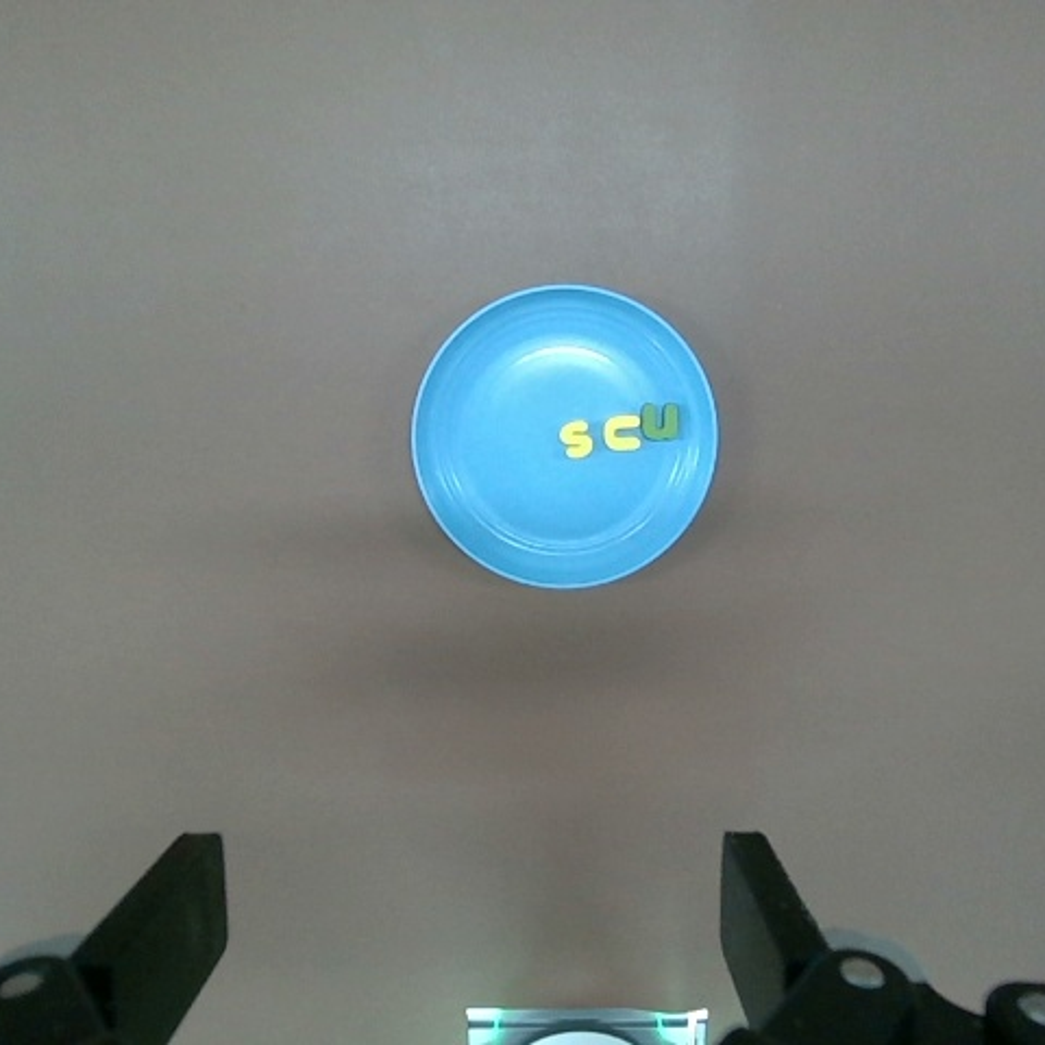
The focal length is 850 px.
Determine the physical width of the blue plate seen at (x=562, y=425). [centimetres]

roughly 19.8 centimetres

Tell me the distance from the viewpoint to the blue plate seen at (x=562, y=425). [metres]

It's 0.564 metres away.

